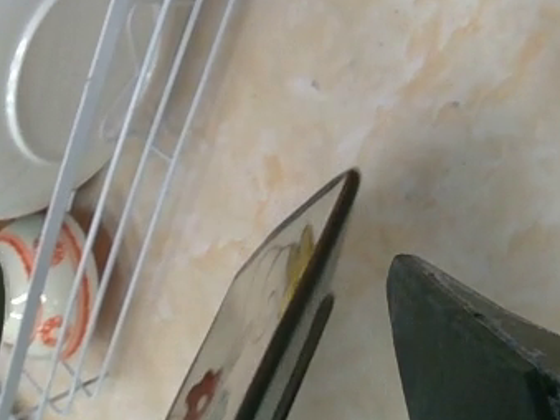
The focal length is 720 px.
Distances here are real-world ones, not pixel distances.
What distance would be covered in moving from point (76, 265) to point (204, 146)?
0.119m

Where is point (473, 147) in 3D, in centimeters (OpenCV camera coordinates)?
(9.1, -3.0, 34.8)

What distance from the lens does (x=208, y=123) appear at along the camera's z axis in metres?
0.454

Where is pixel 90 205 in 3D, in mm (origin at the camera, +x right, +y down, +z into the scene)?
(-141, -3, 519)

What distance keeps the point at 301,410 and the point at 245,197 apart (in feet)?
0.424

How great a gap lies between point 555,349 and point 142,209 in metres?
0.420

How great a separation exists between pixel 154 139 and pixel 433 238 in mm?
211

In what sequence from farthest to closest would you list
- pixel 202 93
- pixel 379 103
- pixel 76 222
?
pixel 76 222, pixel 202 93, pixel 379 103

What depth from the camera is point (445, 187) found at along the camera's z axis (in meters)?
0.359

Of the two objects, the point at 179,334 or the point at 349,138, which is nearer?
the point at 349,138

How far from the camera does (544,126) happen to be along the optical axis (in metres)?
0.328

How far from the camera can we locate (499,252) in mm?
345

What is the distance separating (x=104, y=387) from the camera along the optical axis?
21.14 inches

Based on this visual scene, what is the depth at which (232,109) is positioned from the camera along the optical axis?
0.441 meters

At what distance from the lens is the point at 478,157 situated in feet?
1.139

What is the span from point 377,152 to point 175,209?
0.516 ft

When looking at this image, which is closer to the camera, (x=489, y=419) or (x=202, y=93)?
(x=489, y=419)

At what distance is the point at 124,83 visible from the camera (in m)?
0.382

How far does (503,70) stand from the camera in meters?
0.337

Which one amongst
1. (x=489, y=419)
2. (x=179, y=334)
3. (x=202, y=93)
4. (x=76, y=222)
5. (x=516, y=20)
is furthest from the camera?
(x=76, y=222)

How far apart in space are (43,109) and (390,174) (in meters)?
0.179

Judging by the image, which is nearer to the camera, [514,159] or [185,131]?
[514,159]

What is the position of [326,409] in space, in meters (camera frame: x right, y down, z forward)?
(0.025, 0.112, 0.413)
